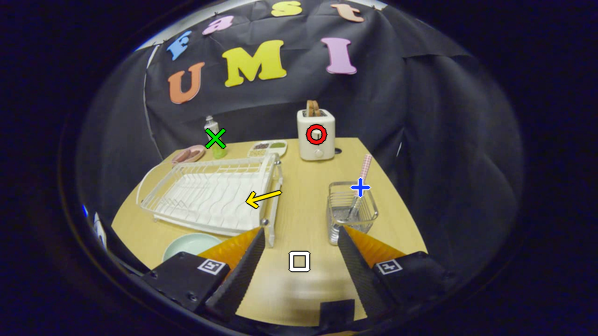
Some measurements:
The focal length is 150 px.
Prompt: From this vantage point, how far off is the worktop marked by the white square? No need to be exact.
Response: 22 centimeters

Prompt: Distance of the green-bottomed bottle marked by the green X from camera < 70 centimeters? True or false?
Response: True

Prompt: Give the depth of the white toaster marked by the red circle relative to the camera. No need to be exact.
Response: 45 centimeters

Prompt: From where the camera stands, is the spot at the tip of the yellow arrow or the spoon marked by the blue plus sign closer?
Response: The spoon marked by the blue plus sign

